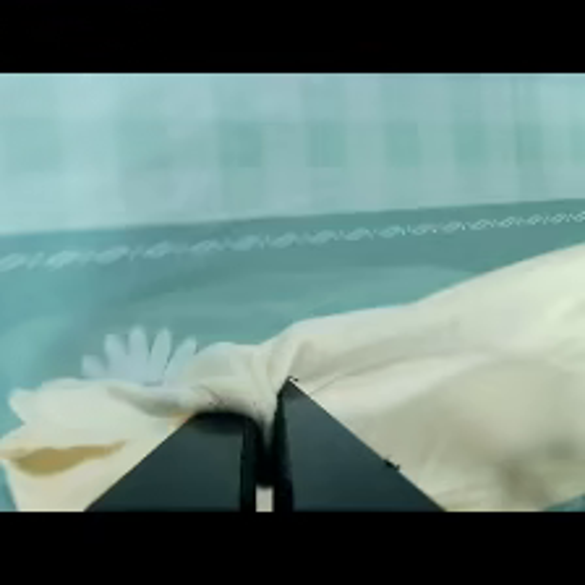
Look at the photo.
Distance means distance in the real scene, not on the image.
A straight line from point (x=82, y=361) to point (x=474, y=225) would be 37.5cm long.
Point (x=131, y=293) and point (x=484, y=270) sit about 33.4cm from each other.
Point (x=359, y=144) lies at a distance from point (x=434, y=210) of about 9.5cm.
